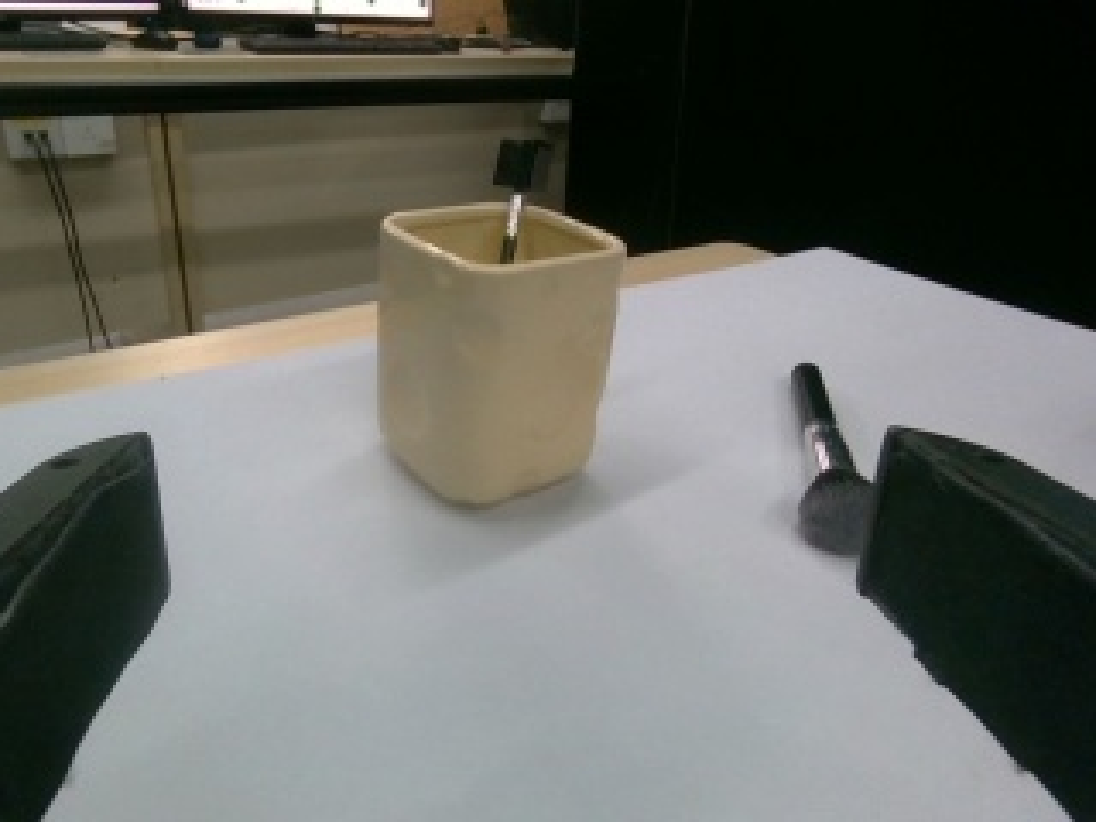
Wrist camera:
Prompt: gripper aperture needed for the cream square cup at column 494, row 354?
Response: 9.7 centimetres

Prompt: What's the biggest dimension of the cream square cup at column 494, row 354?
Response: 13.5 centimetres

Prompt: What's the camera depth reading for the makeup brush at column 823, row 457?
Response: 33.6 centimetres

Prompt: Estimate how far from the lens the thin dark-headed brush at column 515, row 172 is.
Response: 33.6 centimetres

